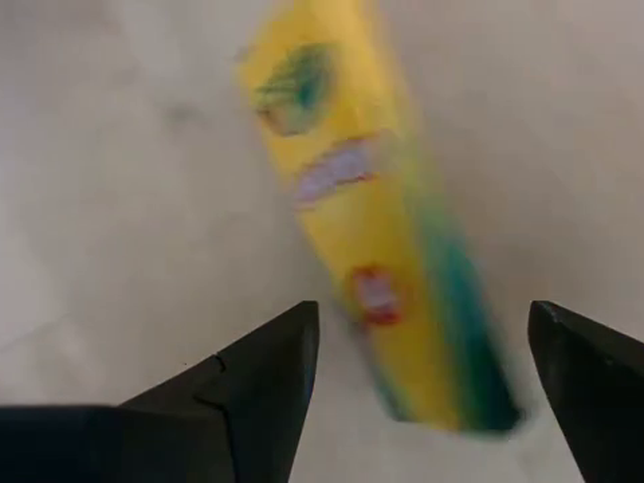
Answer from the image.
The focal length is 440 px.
How far must the arm move sideways so the gripper is aligned with the yellow box at (380, 230)?
Answer:
left 11 mm
Checking: how far is the yellow box at (380, 230) from my camera right now?
Answer:
89 mm
Where does the yellow box at (380, 230) lie vertically with respect to the gripper's line of approach, according to the wrist camera?
Answer:
up 27 mm
